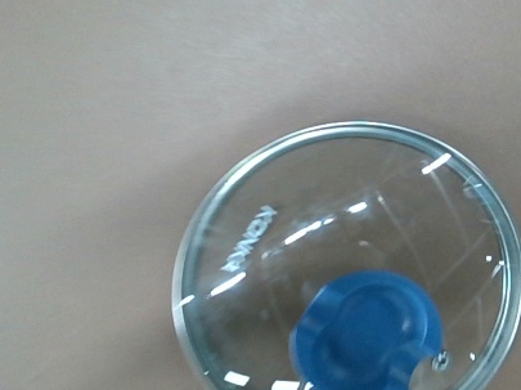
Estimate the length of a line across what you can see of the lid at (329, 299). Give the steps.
True size ≈ 17.3 cm
Edge pixels: (208, 386), (490, 185)
Size in the image = √((490 - 208)² + (386 - 185)²) = 346 px
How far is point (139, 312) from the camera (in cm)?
24.7
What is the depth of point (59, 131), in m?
0.224
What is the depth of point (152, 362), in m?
0.253
